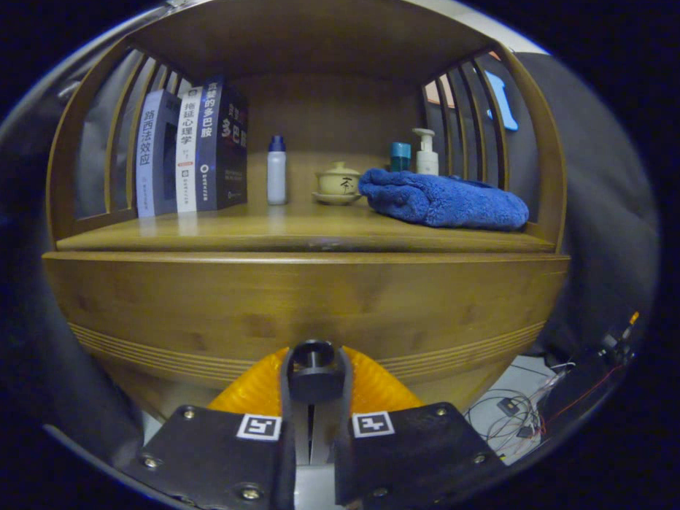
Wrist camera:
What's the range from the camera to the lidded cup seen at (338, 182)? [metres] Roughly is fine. 0.36 m.
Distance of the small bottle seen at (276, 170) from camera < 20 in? Yep.
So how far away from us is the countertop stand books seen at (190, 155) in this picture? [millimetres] 269 mm.
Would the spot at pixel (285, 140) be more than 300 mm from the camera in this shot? Yep.
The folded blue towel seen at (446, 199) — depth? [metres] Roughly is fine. 0.19 m.
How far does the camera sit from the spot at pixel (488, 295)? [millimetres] 170 mm.
